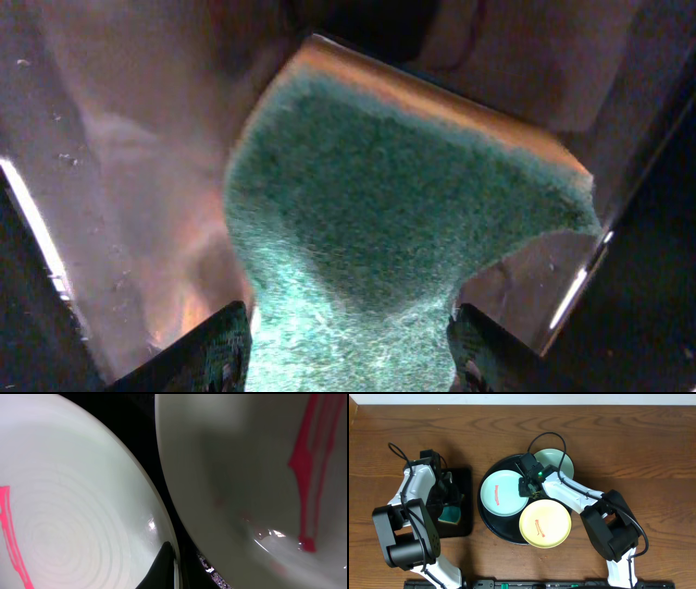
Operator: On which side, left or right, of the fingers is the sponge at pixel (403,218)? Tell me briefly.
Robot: The lateral correction needed for the sponge at pixel (403,218) is to the right.
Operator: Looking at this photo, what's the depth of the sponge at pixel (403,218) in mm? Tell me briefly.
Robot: The sponge at pixel (403,218) is at a depth of 72 millimeters.
